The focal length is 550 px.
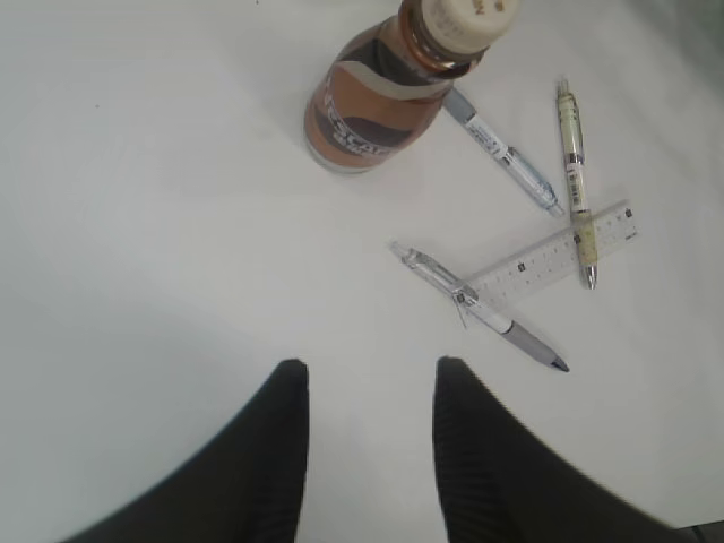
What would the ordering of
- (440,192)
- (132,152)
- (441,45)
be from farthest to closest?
1. (440,192)
2. (132,152)
3. (441,45)

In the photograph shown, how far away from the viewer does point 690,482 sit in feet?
1.353

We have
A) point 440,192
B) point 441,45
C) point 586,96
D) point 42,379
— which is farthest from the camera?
point 586,96

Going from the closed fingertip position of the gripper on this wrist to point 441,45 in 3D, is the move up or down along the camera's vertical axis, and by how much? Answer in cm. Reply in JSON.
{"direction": "up", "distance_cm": 10.7}

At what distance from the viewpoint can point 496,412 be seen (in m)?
0.094

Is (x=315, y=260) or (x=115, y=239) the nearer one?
(x=115, y=239)

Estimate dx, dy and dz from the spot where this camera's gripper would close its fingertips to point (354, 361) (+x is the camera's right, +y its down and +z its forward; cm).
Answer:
(-0.7, 3.4, 21.6)

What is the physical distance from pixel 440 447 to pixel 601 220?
0.328m

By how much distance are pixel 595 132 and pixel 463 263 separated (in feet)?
0.489

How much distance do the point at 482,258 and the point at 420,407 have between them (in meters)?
0.106

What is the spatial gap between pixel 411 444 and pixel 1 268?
246 millimetres

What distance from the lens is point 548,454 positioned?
0.082 meters

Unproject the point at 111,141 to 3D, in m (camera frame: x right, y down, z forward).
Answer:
(-0.136, -0.060, 0.304)

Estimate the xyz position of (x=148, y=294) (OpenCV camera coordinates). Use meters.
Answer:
(-0.116, 0.023, 0.303)

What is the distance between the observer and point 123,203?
303 mm

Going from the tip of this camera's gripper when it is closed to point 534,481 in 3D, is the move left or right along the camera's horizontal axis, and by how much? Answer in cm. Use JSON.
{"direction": "right", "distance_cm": 2.0}

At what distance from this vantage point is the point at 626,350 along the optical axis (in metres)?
0.404

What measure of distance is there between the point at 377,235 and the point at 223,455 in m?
0.273

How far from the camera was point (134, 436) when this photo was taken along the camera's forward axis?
0.294 m

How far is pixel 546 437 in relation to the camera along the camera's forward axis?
37.6 centimetres

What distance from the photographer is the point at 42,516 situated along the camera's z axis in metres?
0.277

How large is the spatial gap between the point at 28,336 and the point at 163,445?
0.288 ft

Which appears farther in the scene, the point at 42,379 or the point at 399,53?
the point at 42,379

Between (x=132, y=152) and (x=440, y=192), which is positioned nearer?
(x=132, y=152)

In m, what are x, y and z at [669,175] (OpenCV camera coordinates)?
(0.236, -0.059, 0.432)

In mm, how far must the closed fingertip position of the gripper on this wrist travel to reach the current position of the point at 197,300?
212

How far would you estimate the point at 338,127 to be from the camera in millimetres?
280
